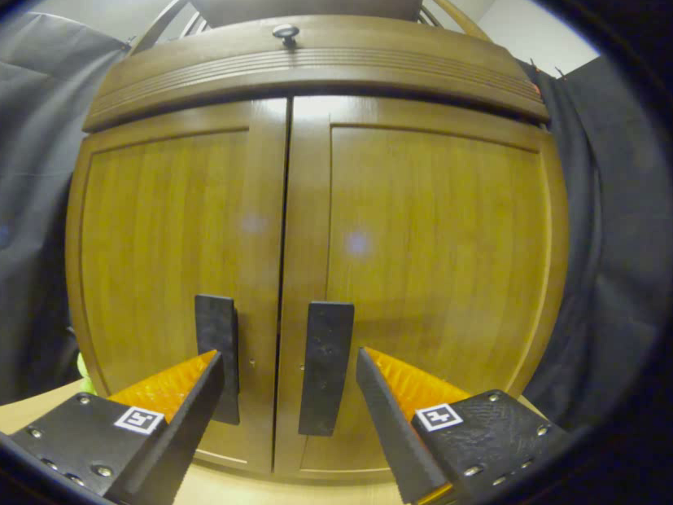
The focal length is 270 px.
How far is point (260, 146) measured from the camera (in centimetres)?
18.2

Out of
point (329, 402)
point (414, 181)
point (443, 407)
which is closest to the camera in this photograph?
point (443, 407)

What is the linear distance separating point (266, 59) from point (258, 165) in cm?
12.7

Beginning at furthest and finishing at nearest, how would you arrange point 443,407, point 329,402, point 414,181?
point 414,181 > point 329,402 > point 443,407

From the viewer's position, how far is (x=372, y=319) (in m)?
0.190

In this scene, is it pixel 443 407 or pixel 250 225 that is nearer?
pixel 443 407

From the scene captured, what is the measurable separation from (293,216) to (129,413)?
168 mm

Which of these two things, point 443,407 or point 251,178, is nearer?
point 443,407

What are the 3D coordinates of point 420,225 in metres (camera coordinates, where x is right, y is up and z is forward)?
(0.063, 0.022, 0.188)

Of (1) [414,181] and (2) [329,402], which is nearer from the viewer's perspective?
(2) [329,402]

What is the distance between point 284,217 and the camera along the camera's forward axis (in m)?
0.188

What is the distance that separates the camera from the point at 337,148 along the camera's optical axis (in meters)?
0.184

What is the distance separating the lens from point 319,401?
161 mm

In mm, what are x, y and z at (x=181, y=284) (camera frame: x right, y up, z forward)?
(-124, -31, 184)

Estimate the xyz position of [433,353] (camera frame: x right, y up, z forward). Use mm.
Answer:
(83, -93, 192)

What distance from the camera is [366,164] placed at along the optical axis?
0.608ft

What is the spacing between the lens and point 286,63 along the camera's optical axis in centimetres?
17.2

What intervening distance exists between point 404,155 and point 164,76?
0.256 m

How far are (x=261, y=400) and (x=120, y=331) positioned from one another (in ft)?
0.532

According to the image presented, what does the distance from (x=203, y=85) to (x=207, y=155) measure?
0.085m

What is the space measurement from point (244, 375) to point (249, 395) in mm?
27

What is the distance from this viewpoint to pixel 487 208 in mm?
188

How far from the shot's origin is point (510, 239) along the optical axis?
0.621ft
